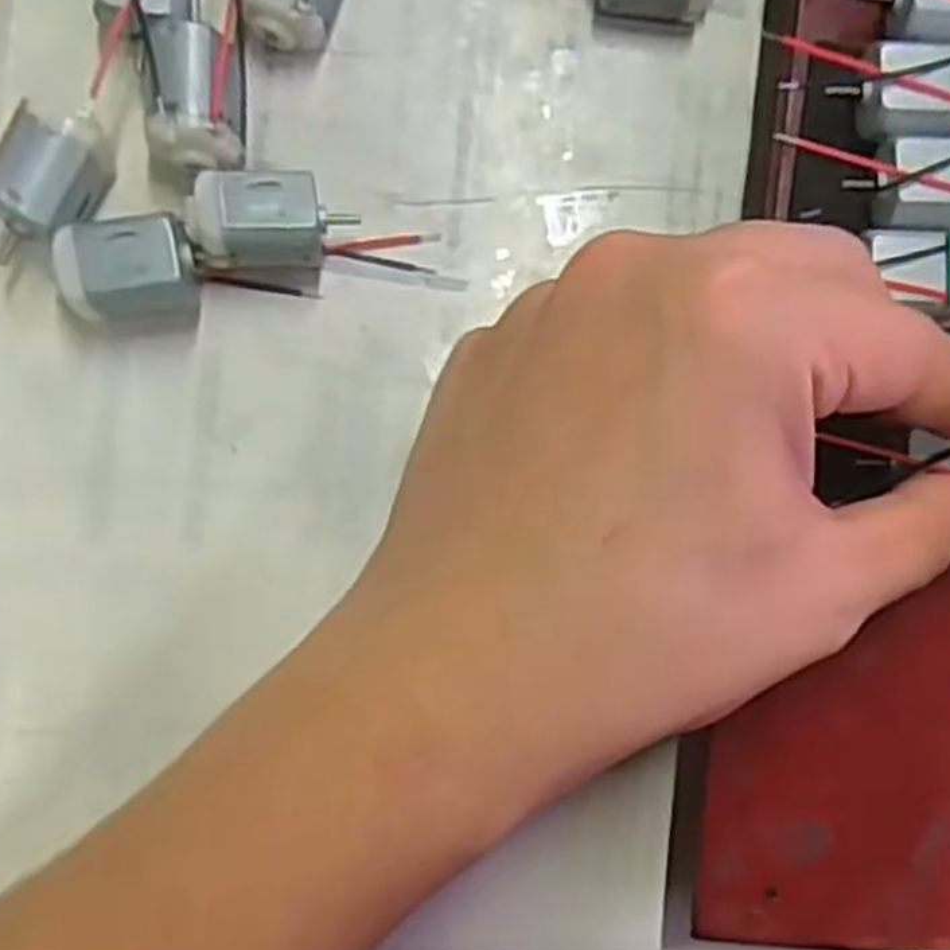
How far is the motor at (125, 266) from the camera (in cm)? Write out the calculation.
Edges: (52, 273), (198, 273)
Actual size ≈ 3.1 cm
Size in pixels = 198 - 52 = 146 px
Focal length ≈ 1070 px
Distance = focal length · actual size / size in pixels = 1070 · 3.1 / 146 = 22.7 cm
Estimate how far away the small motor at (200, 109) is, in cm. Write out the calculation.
Edges: (185, 19), (192, 178)
Actual size ≈ 3.4 cm
Size in pixels = √((192 - 185)² + (178 - 19)²) = 159 px
Distance = focal length · actual size / size in pixels = 1070 · 3.4 / 159 = 22.9 cm
